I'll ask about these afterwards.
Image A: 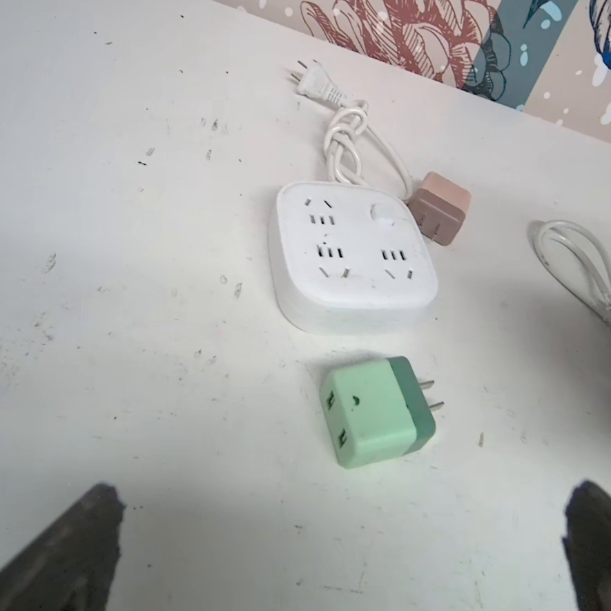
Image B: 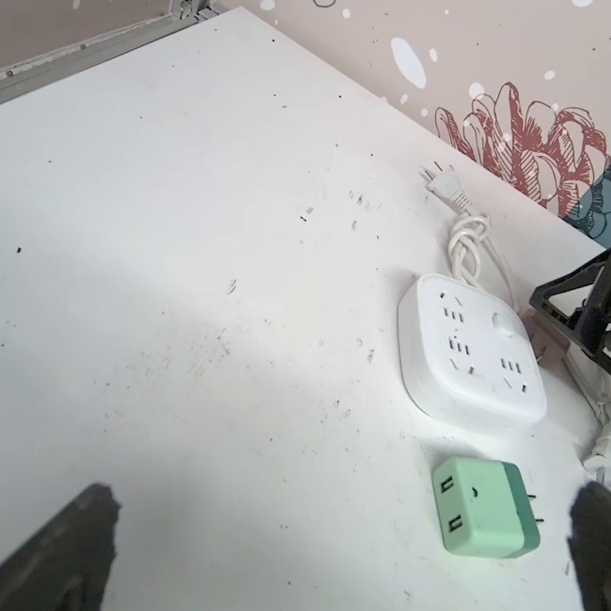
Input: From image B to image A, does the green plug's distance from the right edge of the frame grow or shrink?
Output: grow
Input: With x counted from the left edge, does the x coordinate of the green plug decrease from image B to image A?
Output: yes
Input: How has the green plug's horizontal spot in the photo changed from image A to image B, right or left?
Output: right
